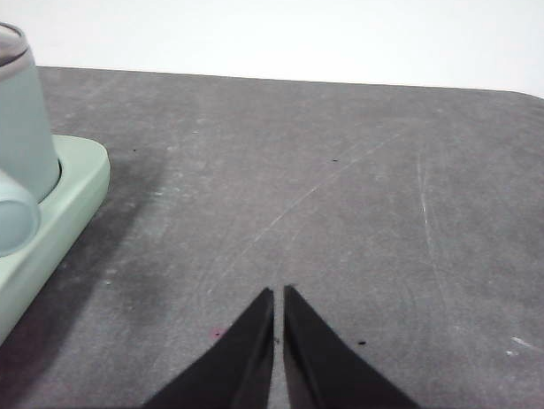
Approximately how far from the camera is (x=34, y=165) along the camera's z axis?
0.26 meters

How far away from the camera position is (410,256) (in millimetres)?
323

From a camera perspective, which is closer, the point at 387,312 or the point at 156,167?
the point at 387,312

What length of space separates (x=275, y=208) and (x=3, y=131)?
216 millimetres

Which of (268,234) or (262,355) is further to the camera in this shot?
(268,234)

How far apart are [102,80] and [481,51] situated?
0.63 meters

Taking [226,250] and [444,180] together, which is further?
[444,180]

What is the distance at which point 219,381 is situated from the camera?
0.240ft

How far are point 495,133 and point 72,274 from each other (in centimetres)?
54.2

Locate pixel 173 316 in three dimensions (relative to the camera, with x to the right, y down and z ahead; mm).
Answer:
(-64, 73, 262)

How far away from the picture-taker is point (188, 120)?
0.53m

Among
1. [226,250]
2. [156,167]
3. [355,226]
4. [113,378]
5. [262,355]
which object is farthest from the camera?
[156,167]

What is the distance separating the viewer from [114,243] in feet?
1.05

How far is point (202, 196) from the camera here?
15.02 inches

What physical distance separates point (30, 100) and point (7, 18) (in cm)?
57.4

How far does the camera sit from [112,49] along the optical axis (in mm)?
692

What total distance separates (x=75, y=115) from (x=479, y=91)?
0.66 m

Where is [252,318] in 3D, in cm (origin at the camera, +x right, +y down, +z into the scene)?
(-0.5, 2.8, 10.0)

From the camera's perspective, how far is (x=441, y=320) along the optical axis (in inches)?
10.60

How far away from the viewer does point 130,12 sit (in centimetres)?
65.9

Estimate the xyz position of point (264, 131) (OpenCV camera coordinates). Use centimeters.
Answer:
(-0.9, -9.5, 51.8)

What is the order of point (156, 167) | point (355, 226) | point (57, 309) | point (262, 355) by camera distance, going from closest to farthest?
point (262, 355) < point (57, 309) < point (355, 226) < point (156, 167)

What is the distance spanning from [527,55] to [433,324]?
1.978 ft
